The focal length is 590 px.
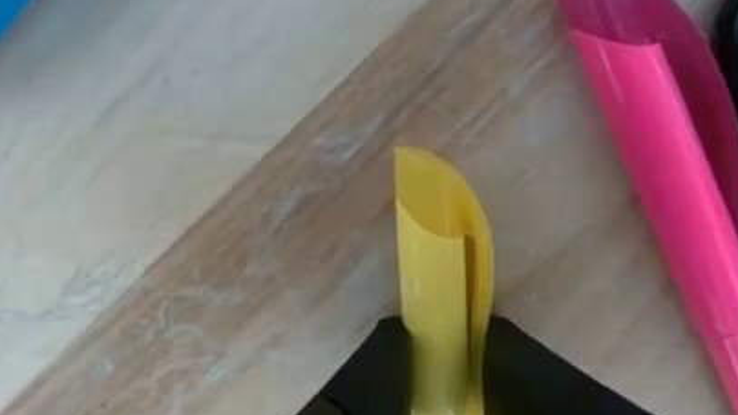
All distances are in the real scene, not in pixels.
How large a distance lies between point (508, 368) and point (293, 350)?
0.04m

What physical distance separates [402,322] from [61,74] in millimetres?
68

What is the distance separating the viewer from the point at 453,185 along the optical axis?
0.303 feet

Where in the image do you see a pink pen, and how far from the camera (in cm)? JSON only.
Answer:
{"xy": [687, 245], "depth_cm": 8.6}

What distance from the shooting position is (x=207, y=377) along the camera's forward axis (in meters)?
0.11

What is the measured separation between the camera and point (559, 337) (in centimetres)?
9.9

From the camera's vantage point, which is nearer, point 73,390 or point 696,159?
point 696,159

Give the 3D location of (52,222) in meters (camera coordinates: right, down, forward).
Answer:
(-0.054, 0.003, 0.102)

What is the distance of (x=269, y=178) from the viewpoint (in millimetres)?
97

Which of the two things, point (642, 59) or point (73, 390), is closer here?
point (642, 59)

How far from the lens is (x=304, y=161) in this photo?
9.6cm

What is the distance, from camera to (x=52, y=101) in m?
0.10

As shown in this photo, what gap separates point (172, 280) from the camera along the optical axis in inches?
4.03

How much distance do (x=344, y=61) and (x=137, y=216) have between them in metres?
0.04

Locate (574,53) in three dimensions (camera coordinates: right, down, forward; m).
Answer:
(0.031, -0.023, 0.089)

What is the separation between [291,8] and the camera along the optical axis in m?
0.09

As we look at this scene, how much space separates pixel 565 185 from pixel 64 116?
81 millimetres

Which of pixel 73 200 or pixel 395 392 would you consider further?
pixel 73 200
